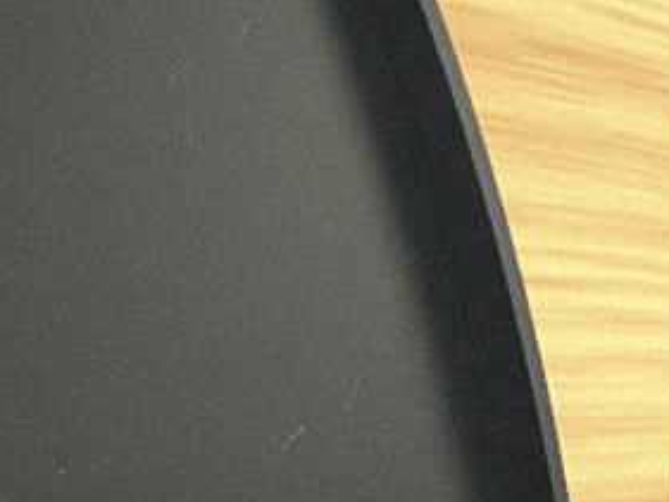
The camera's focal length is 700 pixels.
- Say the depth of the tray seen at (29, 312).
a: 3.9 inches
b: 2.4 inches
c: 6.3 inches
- a
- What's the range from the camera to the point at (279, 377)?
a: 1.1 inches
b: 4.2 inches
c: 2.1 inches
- b
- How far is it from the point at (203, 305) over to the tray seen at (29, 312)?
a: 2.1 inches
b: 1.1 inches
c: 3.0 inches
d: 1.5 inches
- b
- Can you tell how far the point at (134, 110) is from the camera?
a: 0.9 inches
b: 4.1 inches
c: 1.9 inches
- b
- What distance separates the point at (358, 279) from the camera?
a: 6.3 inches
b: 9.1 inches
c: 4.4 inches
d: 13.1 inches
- c
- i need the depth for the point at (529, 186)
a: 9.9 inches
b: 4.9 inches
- b
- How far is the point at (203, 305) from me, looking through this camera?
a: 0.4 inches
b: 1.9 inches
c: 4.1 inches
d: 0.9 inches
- c
